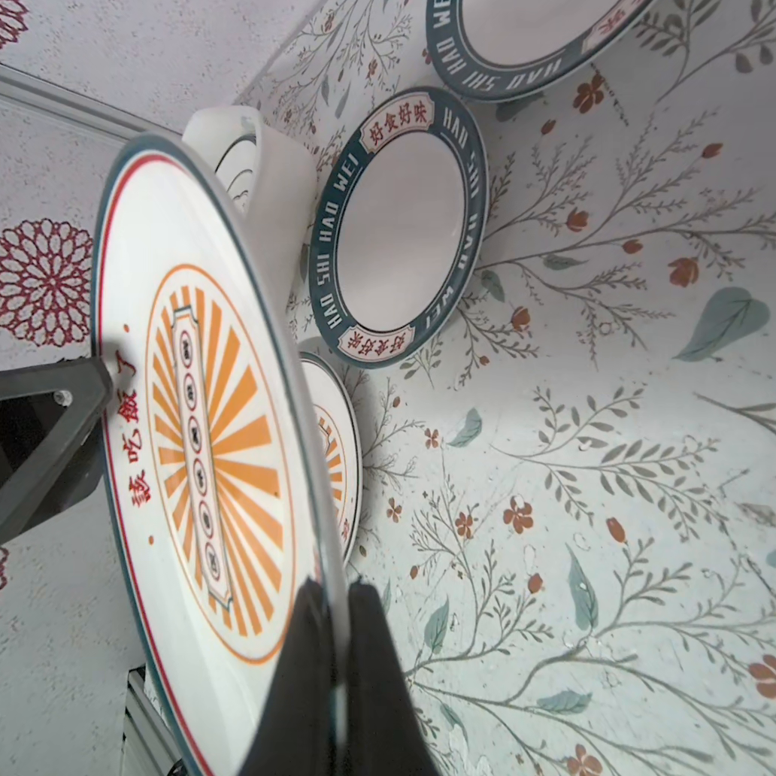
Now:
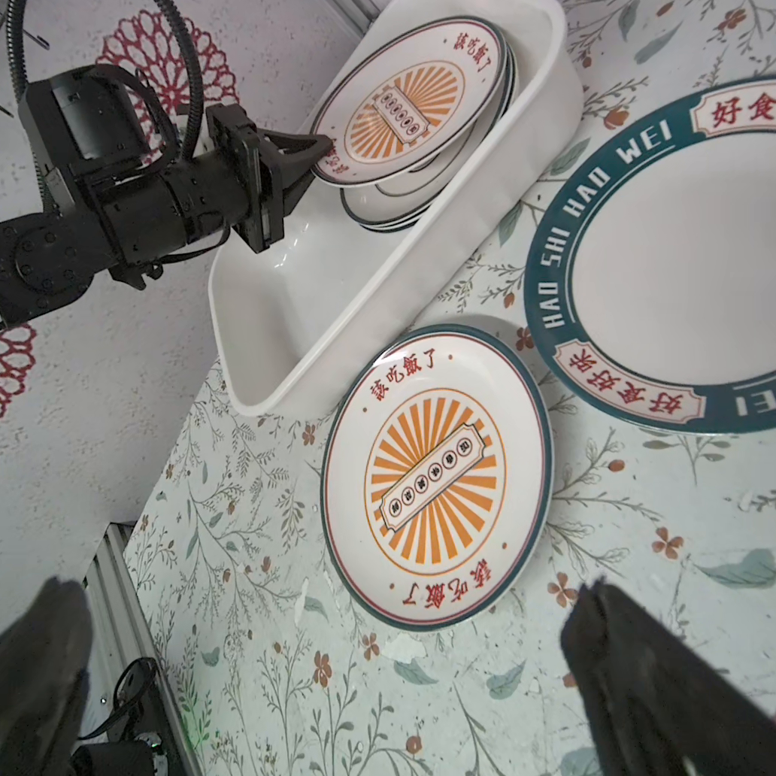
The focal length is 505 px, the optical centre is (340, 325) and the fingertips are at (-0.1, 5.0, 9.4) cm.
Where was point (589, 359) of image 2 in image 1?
[359, 337]
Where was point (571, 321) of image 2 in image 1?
[345, 315]
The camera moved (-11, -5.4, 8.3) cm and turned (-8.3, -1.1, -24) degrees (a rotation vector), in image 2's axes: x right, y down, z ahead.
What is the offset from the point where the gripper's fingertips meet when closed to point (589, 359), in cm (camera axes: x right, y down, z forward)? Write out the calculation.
Same point in image 1: (359, 337)
Lens distortion: small
With the camera's turn undone = (359, 337) rotated by (8.3, 1.1, 24) degrees = (377, 274)
Shift in x = 377 − 589 = -212 px
Pixels from centre = 377 − 340 = 37 px
Depth = (focal length × move right − pixels from centre × move ahead) / shift = (505 × (-11) − 37 × 8.3) / (-212) = (-5555 − 307.1) / (-212) = -5862.1 / (-212) = 27.7 cm
Right of the camera = (x − centre x) × depth / focal length = (589 − 340) × 27.7 / 505 = 13.7 cm
Down from the camera = (y − centre y) × depth / focal length = (359 − 325) × 27.7 / 505 = 1.9 cm
Offset = (right, down, depth) − fingertips = (13.7, 1.9, 27.7) − (-0.1, 5.0, 9.4) = (13.8, -3.1, 18.3) cm
Between the fingers? no
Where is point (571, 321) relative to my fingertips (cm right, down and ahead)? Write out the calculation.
Same point in image 1: (345, 315)
Lens distortion: small
With the camera's turn undone = (345, 315) rotated by (8.3, 1.1, 24) degrees = (374, 248)
Shift in x = 374 − 571 = -197 px
Pixels from centre = 374 − 340 = 34 px
Depth = (focal length × move right − pixels from centre × move ahead) / shift = (505 × (-11) − 34 × 8.3) / (-197) = (-5555 − 282.2) / (-197) = -5837.2 / (-197) = 29.6 cm
Right of the camera = (x − centre x) × depth / focal length = (571 − 340) × 29.6 / 505 = 13.5 cm
Down from the camera = (y − centre y) × depth / focal length = (321 − 325) × 29.6 / 505 = -0.2 cm
Offset = (right, down, depth) − fingertips = (13.5, -0.2, 29.6) − (-0.1, 5.0, 9.4) = (13.6, -5.2, 20.2) cm
Between the fingers? no
